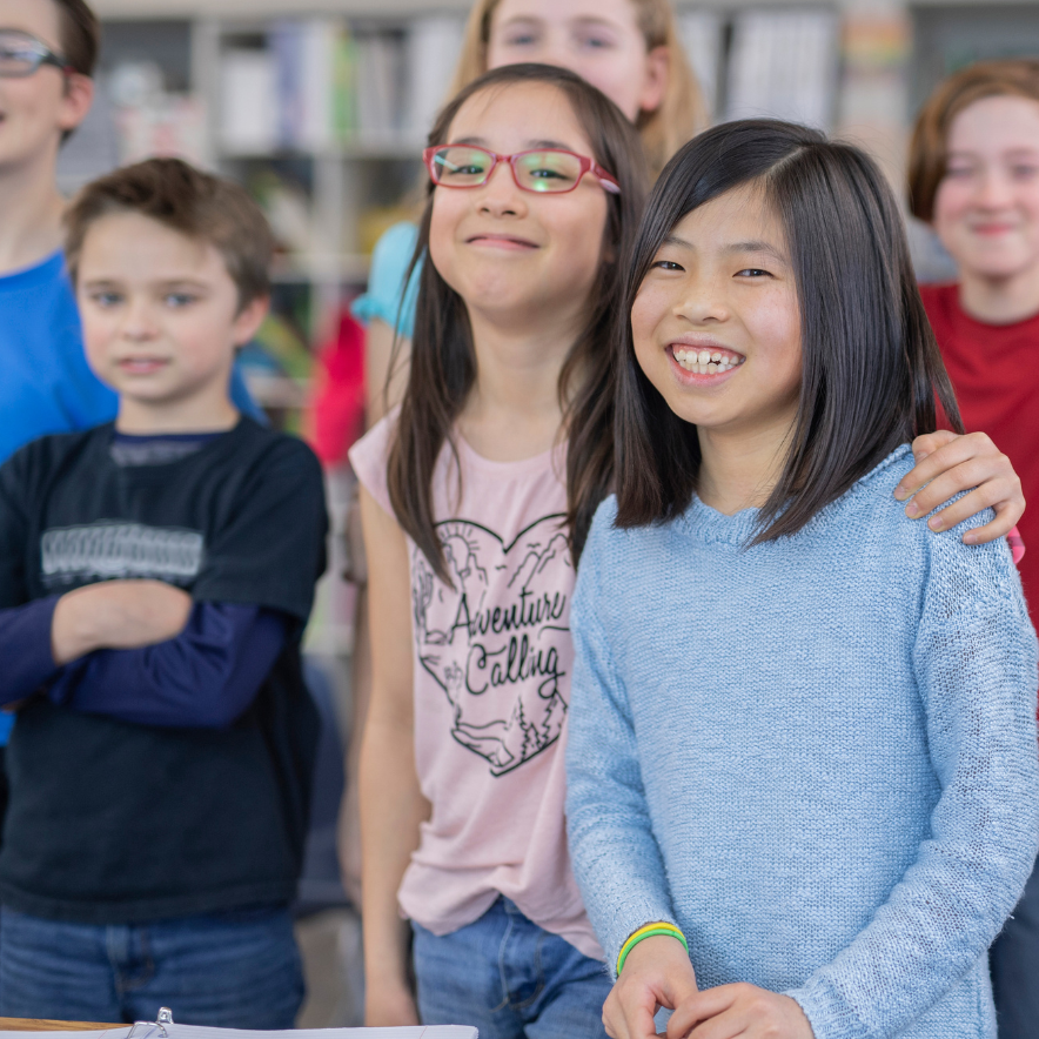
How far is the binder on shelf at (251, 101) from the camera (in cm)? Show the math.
Edges: (248, 48), (248, 154)
Real size ≈ 35.6 cm
Size in the image = 154 - 48 = 106 px
Focal length ≈ 1240 px
Distance from the camera = focal length * real size / size in the image = 1240 * 35.6 / 106 = 416.5 cm
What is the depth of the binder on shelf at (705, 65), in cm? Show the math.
Edges: (710, 8), (710, 123)
Real size ≈ 35.1 cm
Size in the image = 123 - 8 = 115 px
Distance from the camera = focal length * real size / size in the image = 1240 * 35.1 / 115 = 378.5 cm
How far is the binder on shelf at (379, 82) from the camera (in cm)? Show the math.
Edges: (379, 31), (379, 149)
Real size ≈ 39.0 cm
Size in the image = 149 - 31 = 118 px
Distance from the camera = focal length * real size / size in the image = 1240 * 39.0 / 118 = 409.8 cm
